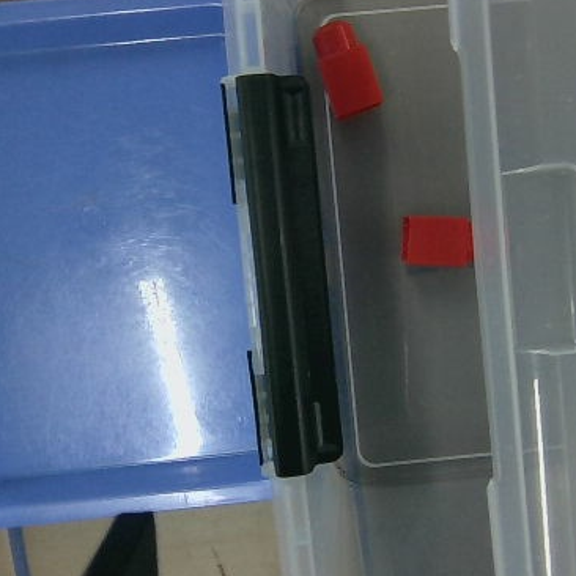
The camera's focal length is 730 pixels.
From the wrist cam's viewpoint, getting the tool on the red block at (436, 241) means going up.
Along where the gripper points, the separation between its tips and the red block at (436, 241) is thirty centimetres.
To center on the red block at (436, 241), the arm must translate right.
